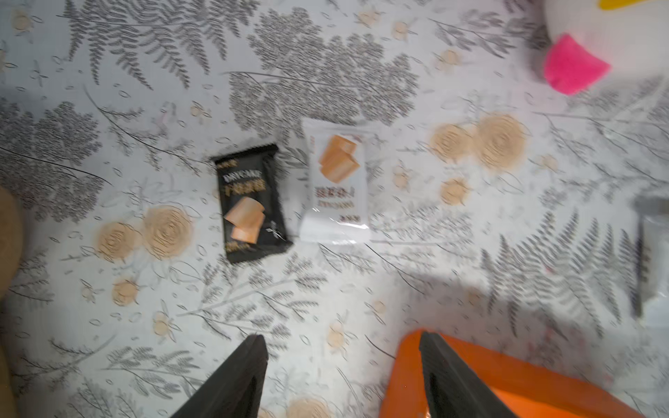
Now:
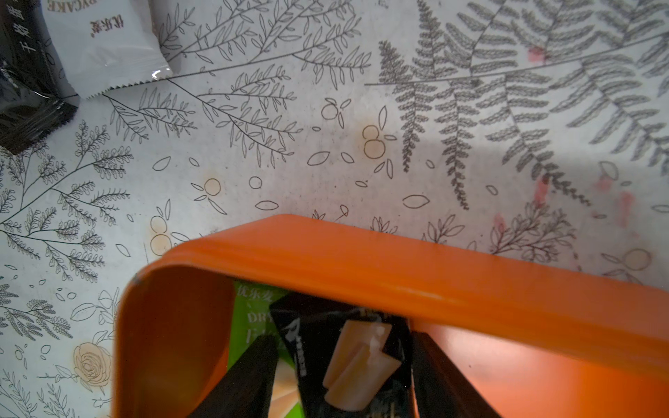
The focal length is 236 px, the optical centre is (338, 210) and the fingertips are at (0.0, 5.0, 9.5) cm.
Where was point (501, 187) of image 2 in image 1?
[532, 328]
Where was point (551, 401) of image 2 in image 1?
out of view
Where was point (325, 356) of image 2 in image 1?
out of view
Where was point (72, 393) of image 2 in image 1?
out of view
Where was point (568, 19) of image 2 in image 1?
[560, 258]
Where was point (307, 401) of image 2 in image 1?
out of view
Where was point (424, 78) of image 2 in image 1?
[501, 270]
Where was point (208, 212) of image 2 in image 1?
[372, 321]
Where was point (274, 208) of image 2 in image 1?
[414, 324]
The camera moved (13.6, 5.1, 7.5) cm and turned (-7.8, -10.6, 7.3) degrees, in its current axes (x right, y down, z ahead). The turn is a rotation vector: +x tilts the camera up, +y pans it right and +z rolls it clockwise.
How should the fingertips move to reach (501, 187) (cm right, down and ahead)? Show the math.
Match in image 1: (532, 328)
Lens distortion: small
With the camera's turn undone = (532, 328) rotated by (7.8, 10.6, -7.3) degrees = (619, 278)
Disparity in x = 619 - 501 = 118 px
Pixels from centre = 619 - 338 = 281 px
Depth = (focal length · move right - pixels from centre · move ahead) / disparity = (236 · 13.6 - 281 · 7.5) / 118 = (3209.6 - 2107.5) / 118 = 1102.1 / 118 = 9.3 cm
Right of the camera = (x - centre x) · depth / focal length = (501 - 338) · 9.3 / 236 = 6.4 cm
Down from the camera = (y - centre y) · depth / focal length = (187 - 210) · 9.3 / 236 = -0.9 cm
From the fingertips = (right, down, depth) - fingertips = (6.4, -0.9, 9.3) - (0.0, 5.0, 9.5) = (6.4, -5.9, -0.2) cm
If I closed now, would that point be between the fingertips? no
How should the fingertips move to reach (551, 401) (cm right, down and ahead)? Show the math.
Match in image 1: out of view, so can't triangulate
Depth ≈ 9.6 cm
Right of the camera ≈ 8.7 cm
Down from the camera ≈ 7.3 cm
From the fingertips = (right, down, depth) - fingertips = (8.7, 7.3, 9.6) - (0.0, 5.0, 9.5) = (8.7, 2.3, 0.1) cm
If I closed now, would that point be between the fingertips? no
